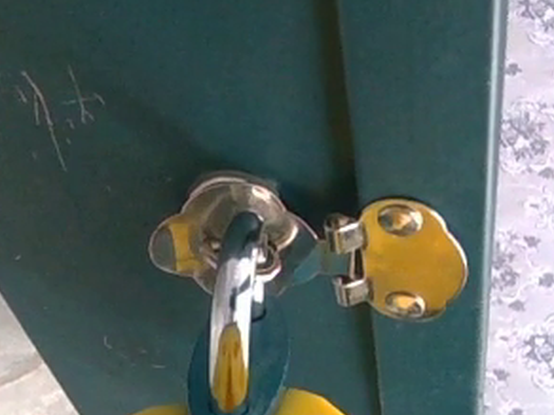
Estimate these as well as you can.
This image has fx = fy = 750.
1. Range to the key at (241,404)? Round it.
About 8cm.
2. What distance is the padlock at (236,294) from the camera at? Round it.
About 8cm.
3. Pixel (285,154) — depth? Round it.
About 8cm.
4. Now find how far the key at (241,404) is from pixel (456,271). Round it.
About 3cm.
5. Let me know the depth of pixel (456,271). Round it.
About 9cm.
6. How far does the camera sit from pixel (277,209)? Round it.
About 9cm.
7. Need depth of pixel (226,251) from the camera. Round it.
About 9cm.
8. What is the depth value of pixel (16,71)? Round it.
About 8cm.
